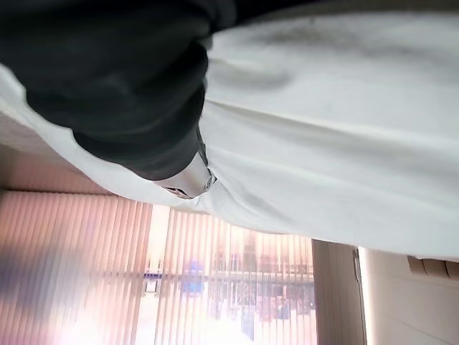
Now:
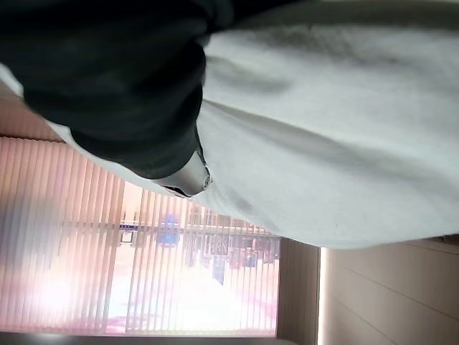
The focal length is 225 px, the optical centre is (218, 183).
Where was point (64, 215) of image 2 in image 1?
[92, 265]
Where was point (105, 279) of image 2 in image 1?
[129, 333]
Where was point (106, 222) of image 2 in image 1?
[131, 271]
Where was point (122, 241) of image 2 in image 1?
[147, 290]
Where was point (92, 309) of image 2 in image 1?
out of view
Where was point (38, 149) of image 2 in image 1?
[72, 202]
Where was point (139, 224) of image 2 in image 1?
[163, 272]
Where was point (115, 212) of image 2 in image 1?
[140, 260]
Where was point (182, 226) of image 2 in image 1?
[206, 273]
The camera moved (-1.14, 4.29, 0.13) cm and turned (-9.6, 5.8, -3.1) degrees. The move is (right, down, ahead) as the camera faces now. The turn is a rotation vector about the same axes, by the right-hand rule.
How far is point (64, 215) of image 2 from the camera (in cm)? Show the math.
Match in image 1: (92, 265)
Lens distortion: small
Without the rotation = (92, 265) rotated by (9.6, -5.8, 3.1) degrees = (63, 221)
Disparity in y = 221 - 215 = 6 px, too small to triangulate
Depth ≈ 189.1 cm
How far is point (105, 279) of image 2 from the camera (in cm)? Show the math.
Match in image 1: (129, 333)
Lens distortion: small
Without the rotation = (129, 333) rotated by (9.6, -5.8, 3.1) degrees = (104, 284)
Disparity in y = 284 - 279 = 5 px, too small to triangulate
Depth ≈ 189.1 cm
